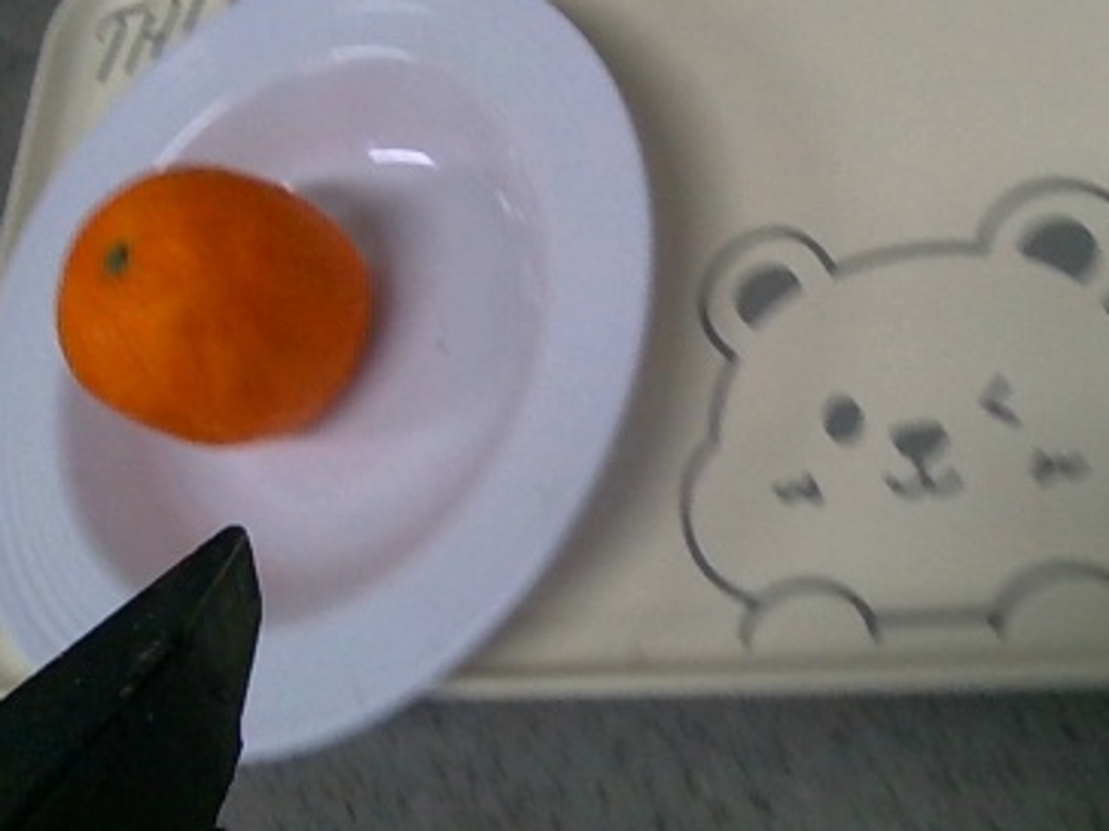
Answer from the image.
Q1. Width of the orange at pixel (214, 302) please. Answer in millimeters. A rough figure will do.
A1. 77

Q2. What is the Euclidean distance between the plate at pixel (418, 92) and the orange at pixel (214, 302)? Answer in millimeters. A rough figure will do.
A2. 97

Q3. Tell me which of the plate at pixel (418, 92) and the orange at pixel (214, 302) is more distant from the lens.
A3. plate

